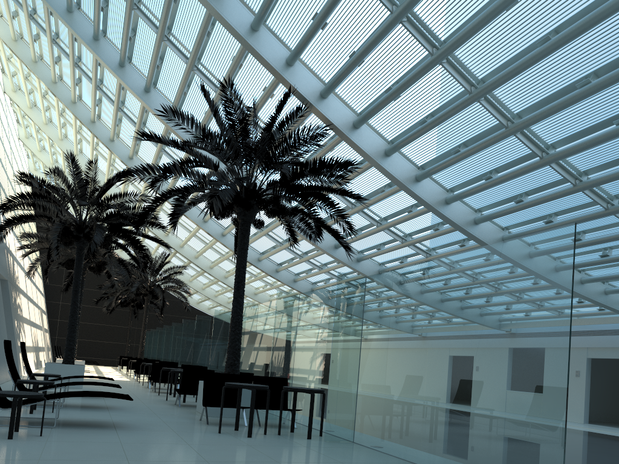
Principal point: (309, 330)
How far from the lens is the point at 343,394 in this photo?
27.0ft

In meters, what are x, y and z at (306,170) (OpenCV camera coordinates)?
(-0.05, -3.17, 10.48)

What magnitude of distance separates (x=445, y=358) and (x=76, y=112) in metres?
20.1

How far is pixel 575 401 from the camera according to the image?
18422 millimetres

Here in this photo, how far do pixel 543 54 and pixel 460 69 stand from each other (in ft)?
5.18

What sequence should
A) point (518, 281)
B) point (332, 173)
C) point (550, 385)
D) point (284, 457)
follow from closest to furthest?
point (550, 385) → point (518, 281) → point (284, 457) → point (332, 173)

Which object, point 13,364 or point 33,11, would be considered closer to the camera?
point 13,364

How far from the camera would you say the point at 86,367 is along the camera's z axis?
31898mm

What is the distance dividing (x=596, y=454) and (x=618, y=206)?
485 centimetres

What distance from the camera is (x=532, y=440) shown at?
505cm

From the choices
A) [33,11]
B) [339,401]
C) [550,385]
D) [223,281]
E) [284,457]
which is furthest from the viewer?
[223,281]

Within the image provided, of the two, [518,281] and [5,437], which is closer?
[518,281]

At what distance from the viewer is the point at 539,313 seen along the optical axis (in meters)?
5.13

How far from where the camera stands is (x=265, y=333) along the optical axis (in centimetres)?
1291

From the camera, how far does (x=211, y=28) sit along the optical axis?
39.7ft

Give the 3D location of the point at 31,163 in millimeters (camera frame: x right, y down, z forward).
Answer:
(-19228, -11514, 36404)

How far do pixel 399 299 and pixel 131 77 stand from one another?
12.7 m

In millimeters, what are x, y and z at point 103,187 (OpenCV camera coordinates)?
(-5777, -3999, 14791)

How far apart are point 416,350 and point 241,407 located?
3.47 metres

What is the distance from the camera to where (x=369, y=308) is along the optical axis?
825cm

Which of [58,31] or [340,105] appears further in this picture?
[58,31]

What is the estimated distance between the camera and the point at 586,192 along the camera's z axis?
10.4 m

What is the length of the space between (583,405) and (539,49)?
536 inches
